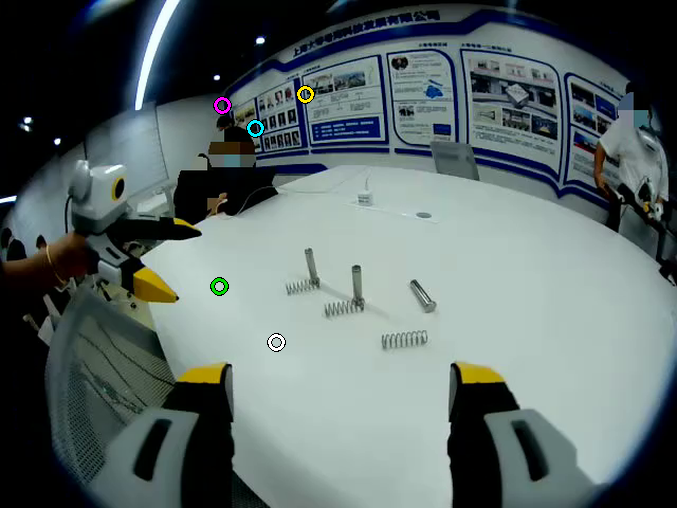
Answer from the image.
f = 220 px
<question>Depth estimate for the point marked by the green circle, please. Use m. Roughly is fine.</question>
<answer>0.4</answer>
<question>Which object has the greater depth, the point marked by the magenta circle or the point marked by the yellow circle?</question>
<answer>point marked by the magenta circle</answer>
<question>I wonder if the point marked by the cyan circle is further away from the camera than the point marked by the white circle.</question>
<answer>yes</answer>
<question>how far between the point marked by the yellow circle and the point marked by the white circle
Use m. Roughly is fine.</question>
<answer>3.2</answer>
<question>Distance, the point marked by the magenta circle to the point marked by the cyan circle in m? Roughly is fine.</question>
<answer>1.5</answer>
